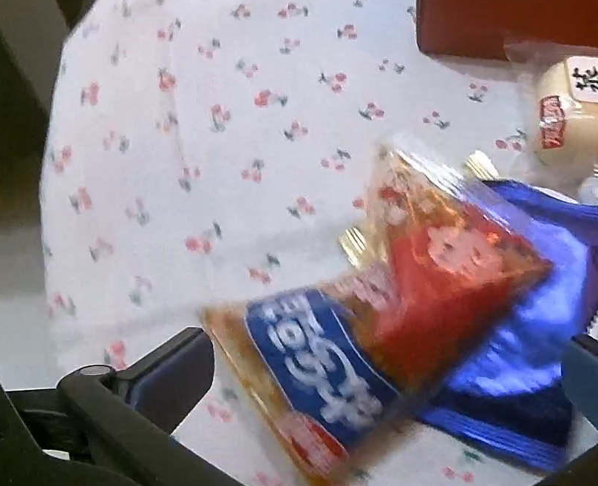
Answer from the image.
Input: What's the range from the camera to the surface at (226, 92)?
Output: The depth is 11.5 inches.
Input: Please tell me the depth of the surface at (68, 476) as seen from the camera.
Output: 2.7 inches or so.
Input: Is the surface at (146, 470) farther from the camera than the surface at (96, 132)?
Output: No.
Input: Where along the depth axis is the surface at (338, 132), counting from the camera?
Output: The surface at (338, 132) sits about 10.5 inches away.
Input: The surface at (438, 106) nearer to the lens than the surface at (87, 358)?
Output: No.
